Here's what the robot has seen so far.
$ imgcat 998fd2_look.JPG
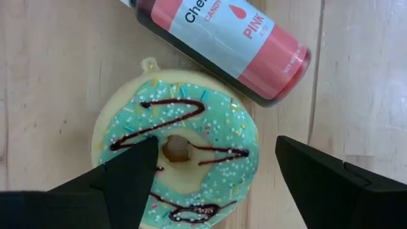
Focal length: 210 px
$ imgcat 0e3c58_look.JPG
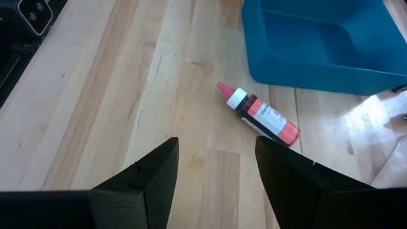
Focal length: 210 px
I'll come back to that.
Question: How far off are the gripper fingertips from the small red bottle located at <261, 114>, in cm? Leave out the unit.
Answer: 15.4

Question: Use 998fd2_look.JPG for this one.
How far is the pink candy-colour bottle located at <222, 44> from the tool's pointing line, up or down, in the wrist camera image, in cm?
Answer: 5.2 up

